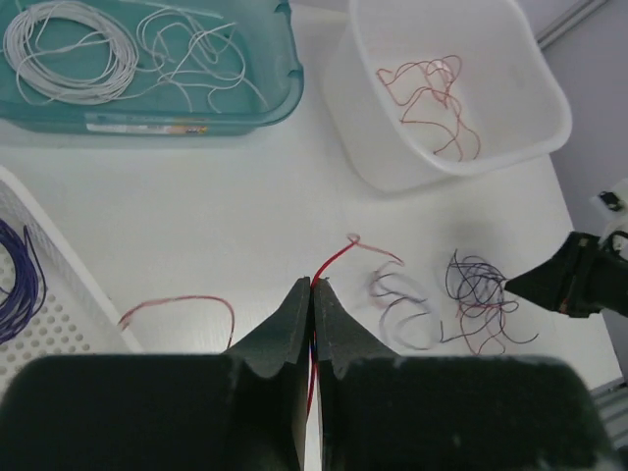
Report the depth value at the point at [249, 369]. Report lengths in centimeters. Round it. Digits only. 4
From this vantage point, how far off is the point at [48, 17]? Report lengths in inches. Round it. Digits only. 18
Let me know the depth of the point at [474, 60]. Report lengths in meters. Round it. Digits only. 0.67
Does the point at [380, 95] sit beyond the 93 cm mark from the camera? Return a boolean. False
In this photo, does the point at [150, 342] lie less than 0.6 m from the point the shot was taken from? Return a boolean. True
